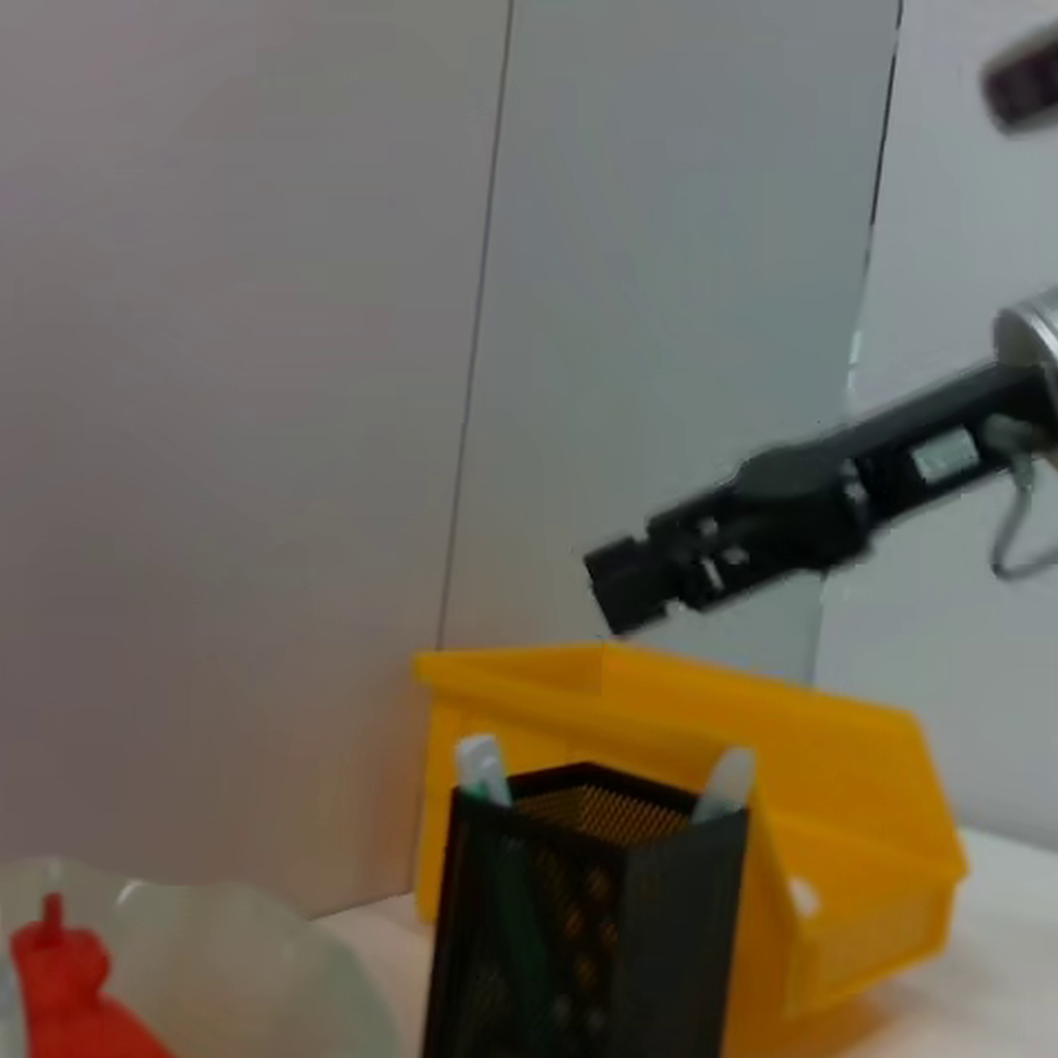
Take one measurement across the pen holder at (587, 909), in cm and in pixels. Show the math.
Real span ≈ 9.5 cm
Opposite edges: (440, 903), (732, 937)
Apparent span = √((732 - 440)² + (937 - 903)²) = 294 px
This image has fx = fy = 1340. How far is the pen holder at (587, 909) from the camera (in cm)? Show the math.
Distance = focal length · real span / apparent span = 1340 · 9.5 / 294 = 43.3 cm
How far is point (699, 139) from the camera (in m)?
0.761
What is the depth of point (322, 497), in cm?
56.4
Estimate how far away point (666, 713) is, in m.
0.673
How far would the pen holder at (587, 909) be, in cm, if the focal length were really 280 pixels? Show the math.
Distance = focal length · real span / apparent span = 280 · 9.5 / 294 = 9.0 cm
